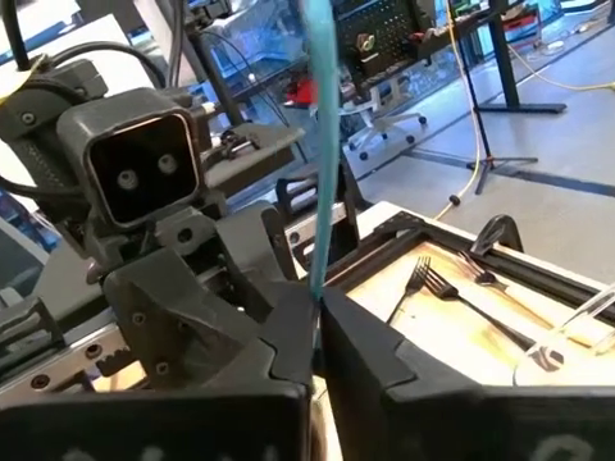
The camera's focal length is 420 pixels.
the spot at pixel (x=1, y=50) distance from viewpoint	267.3 centimetres
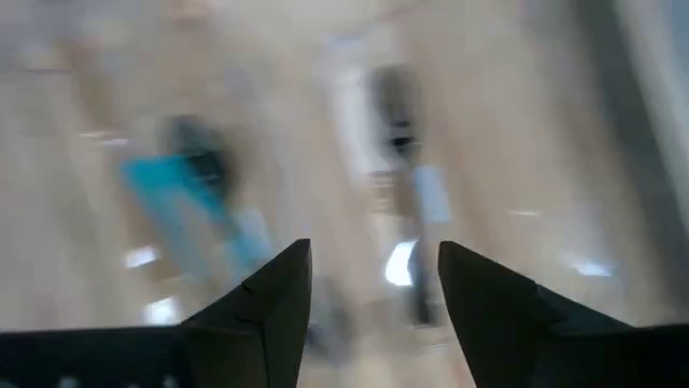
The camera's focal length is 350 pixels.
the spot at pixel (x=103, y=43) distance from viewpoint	26.8 centimetres
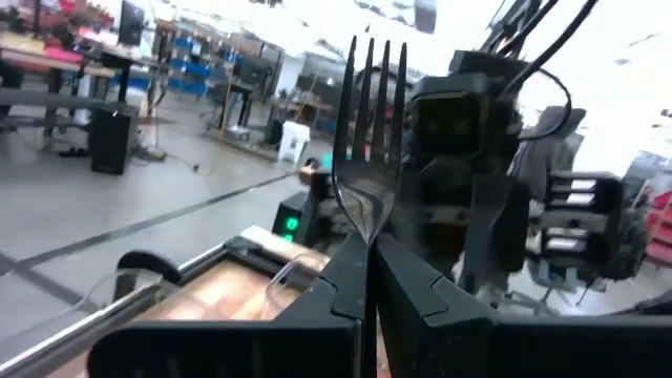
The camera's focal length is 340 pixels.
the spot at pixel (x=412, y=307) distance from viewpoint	6.4 centimetres
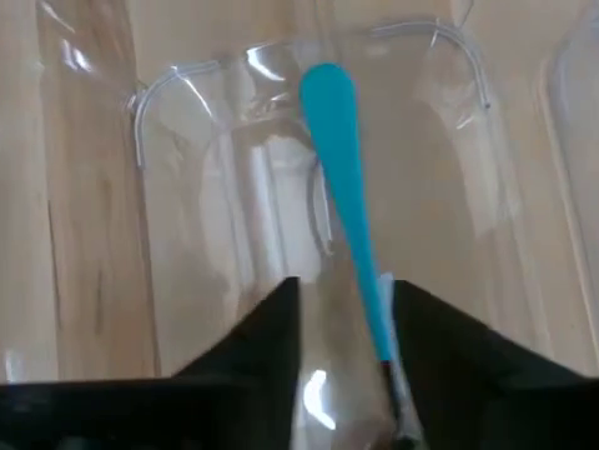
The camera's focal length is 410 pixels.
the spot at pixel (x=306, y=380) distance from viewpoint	15.2 centimetres
